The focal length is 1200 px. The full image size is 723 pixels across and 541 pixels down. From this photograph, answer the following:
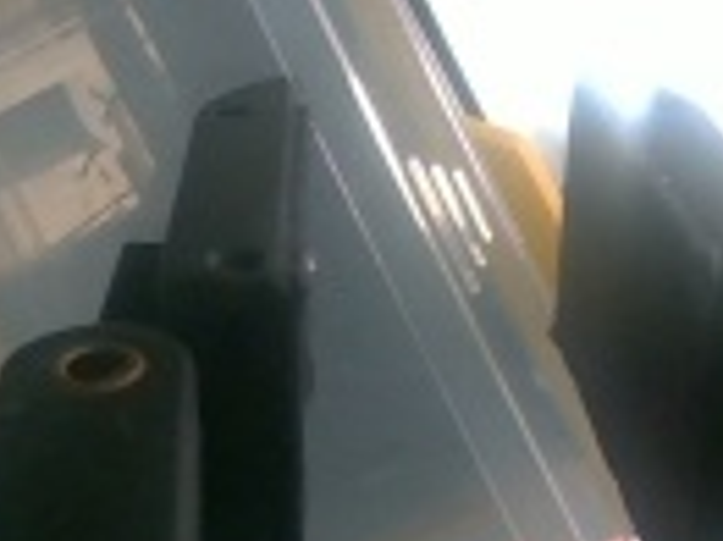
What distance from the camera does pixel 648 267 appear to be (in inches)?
3.40

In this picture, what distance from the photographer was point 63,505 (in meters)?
0.063

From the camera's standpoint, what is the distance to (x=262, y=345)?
81mm

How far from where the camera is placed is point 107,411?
70mm

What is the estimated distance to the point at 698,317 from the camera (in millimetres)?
78

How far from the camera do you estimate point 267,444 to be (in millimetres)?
84

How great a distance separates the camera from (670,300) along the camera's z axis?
0.269 ft

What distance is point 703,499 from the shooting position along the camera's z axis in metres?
0.082

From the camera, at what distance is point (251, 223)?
0.086 metres
